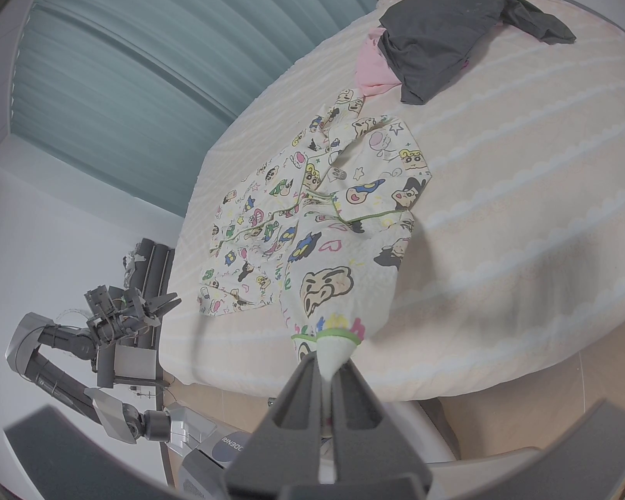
lens-to-spot at pixel column 445, row 164 distance ... 8.5 inches
depth separation the spot at pixel column 438, row 331 to the spot at pixel column 333, row 130 ... 6.2 inches
the spot at pixel column 158, row 239 or the spot at pixel column 200, row 334 farther away ... the spot at pixel column 158, row 239
additional distance the spot at pixel column 244, row 256 beyond the spot at pixel column 398, row 166 ... 6.2 inches
spatial distance the spot at pixel column 445, row 164 to the spot at pixel column 158, row 239 ... 110.1 inches
Distance (the spot at pixel column 333, row 130, the spot at pixel column 438, row 331) ... 13.5 inches
